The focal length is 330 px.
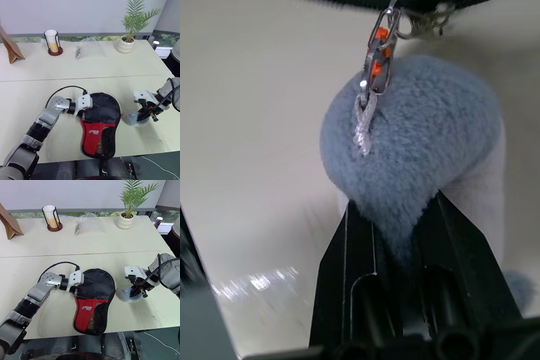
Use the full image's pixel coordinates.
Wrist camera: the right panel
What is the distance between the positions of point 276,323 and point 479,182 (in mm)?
124

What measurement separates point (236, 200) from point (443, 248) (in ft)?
0.38

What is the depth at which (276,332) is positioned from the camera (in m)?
0.16

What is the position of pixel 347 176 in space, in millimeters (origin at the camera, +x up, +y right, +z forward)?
(1, -3, 72)

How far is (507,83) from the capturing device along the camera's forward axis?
109 mm

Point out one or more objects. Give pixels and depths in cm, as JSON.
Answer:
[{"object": "small metal clasp", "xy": [377, 53], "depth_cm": 6.9}, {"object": "small grey-blue plush charm", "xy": [412, 155], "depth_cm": 6.8}]

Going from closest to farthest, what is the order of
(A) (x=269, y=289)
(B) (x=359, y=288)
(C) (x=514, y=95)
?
1. (B) (x=359, y=288)
2. (C) (x=514, y=95)
3. (A) (x=269, y=289)

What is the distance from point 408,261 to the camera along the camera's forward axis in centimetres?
7.0

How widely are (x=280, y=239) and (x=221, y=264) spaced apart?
0.04m

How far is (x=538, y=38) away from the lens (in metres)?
0.11

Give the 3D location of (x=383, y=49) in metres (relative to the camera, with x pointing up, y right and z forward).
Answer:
(0.028, 0.005, 0.069)

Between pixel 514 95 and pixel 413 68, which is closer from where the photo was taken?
pixel 413 68

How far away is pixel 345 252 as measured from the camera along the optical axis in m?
0.07

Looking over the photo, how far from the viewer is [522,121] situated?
109 millimetres

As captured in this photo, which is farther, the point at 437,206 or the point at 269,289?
the point at 269,289

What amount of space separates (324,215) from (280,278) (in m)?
0.04

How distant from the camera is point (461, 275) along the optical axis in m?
0.06

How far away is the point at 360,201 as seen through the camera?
71mm
